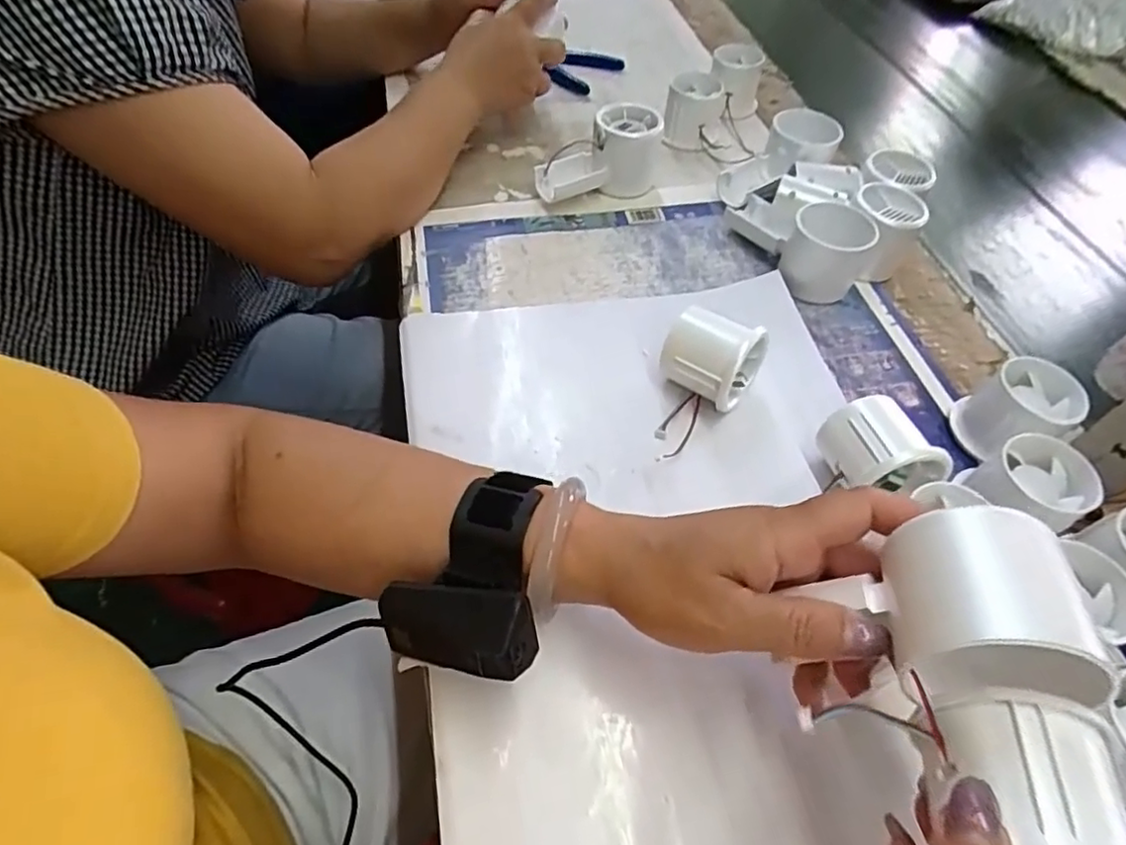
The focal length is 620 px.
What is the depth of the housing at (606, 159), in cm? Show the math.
Edges: (535, 166), (655, 165)
Physical span ~ 10.2 cm
Apparent span = sqrt((655 - 535)**2 + (166 - 165)**2) = 120 px
Depth = focal length * physical span / apparent span = 620 * 10.2 / 120 = 52.7 cm
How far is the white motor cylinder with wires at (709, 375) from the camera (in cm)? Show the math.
Edges: (711, 311), (662, 460)
Physical span ~ 9.9 cm
Apparent span = sqrt((711 - 662)**2 + (460 - 311)**2) = 157 px
Depth = focal length * physical span / apparent span = 620 * 9.9 / 157 = 39.1 cm
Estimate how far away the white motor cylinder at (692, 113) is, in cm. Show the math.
Edges: (694, 71), (694, 151)
Physical span ~ 7.7 cm
Apparent span = 151 - 71 = 80 px
Depth = focal length * physical span / apparent span = 620 * 7.7 / 80 = 59.7 cm
